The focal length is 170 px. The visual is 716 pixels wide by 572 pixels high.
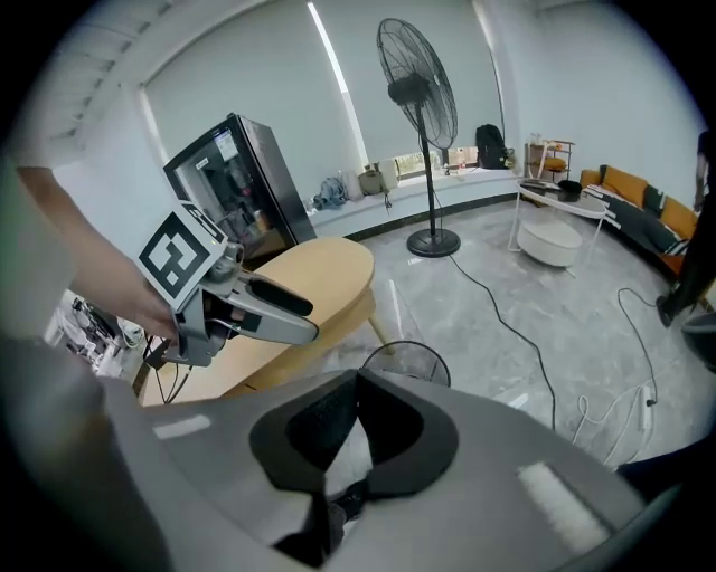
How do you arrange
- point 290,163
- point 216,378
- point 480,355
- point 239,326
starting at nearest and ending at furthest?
point 239,326, point 216,378, point 480,355, point 290,163

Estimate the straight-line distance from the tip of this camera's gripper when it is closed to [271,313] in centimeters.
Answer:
9.0

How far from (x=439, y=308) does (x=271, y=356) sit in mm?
771

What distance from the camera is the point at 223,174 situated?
488mm

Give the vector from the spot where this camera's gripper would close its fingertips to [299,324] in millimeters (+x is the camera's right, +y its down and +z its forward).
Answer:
(-53, -15, 59)

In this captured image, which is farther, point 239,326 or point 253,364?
point 253,364

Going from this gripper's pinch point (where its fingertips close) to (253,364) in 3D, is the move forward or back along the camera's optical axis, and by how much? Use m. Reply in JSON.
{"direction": "forward", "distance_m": 0.205}

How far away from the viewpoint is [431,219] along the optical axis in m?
1.122

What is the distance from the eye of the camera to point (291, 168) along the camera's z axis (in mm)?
1263

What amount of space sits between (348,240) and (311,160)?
120.6 cm

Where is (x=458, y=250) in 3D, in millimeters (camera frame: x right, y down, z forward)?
(716, -262, 1092)

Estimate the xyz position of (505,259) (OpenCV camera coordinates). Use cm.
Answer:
(96.4, -18.2, 89.6)

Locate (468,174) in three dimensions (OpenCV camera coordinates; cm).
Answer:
(105.9, -108.2, 127.7)

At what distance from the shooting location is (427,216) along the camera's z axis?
1518 mm

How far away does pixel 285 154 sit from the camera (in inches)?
46.41

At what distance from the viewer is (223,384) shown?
0.286 m

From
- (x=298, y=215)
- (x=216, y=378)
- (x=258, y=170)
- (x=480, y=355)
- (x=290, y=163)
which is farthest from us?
(x=290, y=163)

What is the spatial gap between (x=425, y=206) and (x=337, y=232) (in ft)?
2.866

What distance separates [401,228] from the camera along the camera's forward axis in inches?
61.40

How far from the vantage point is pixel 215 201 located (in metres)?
0.545

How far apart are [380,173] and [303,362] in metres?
1.444

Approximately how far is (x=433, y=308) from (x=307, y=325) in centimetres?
78.6

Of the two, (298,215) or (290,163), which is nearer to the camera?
(298,215)

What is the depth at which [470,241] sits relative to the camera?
1.127 meters

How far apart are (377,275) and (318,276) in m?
0.701

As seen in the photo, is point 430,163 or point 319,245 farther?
point 430,163

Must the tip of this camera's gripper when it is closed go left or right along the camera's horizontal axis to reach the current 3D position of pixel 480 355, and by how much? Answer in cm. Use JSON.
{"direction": "right", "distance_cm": 51.2}
